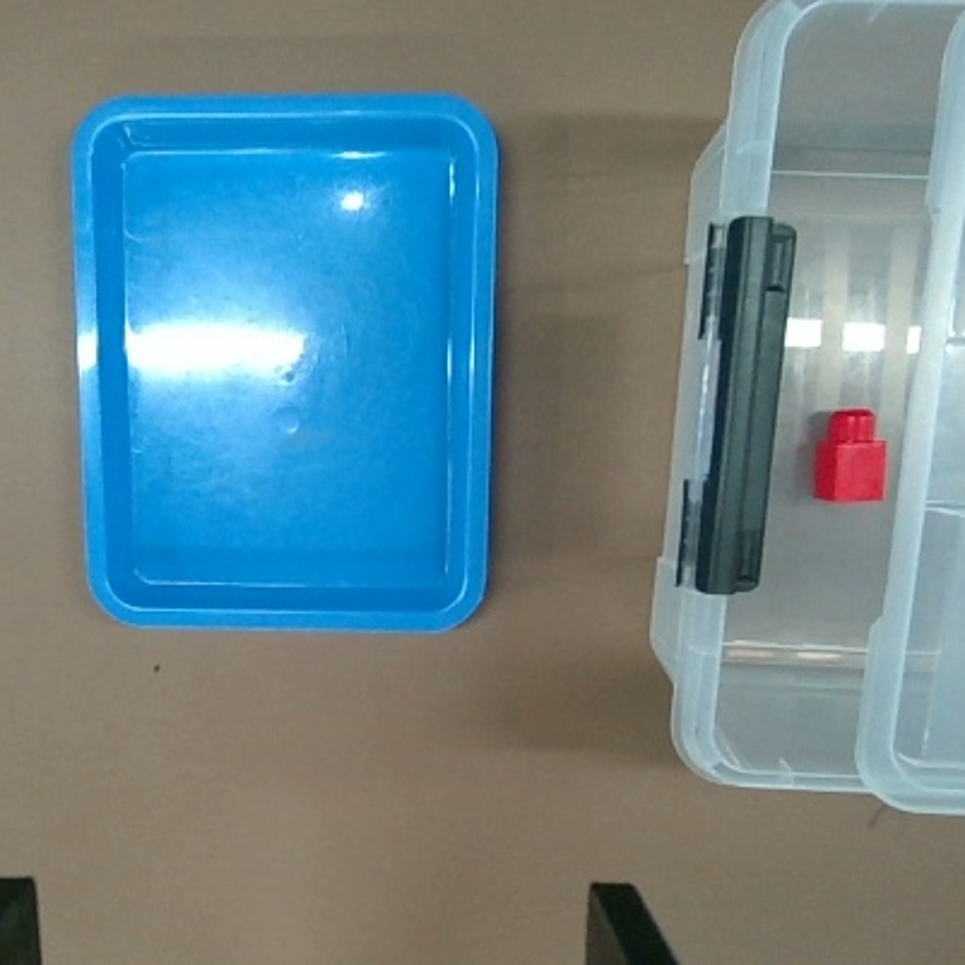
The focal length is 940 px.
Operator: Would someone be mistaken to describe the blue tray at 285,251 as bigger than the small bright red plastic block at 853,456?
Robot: no
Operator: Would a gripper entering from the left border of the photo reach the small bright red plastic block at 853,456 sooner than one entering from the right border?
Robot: no
